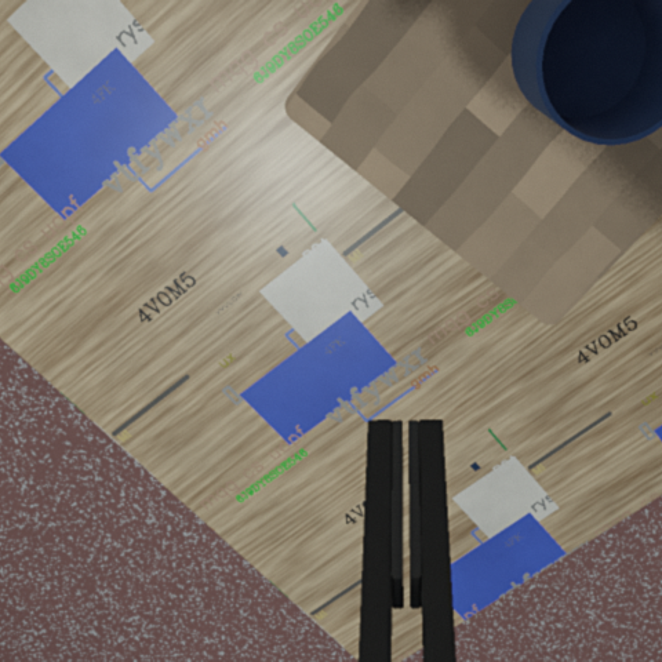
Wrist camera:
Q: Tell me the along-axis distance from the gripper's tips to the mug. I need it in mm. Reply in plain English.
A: Close to 352 mm.
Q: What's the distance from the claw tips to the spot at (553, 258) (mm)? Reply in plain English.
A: The fingertips are 382 mm from the spot at (553, 258).
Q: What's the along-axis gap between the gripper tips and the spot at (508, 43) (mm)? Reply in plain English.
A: Something like 358 mm.
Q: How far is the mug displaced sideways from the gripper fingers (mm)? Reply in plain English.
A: Should be 119 mm to the right.
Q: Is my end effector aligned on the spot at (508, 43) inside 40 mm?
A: nope
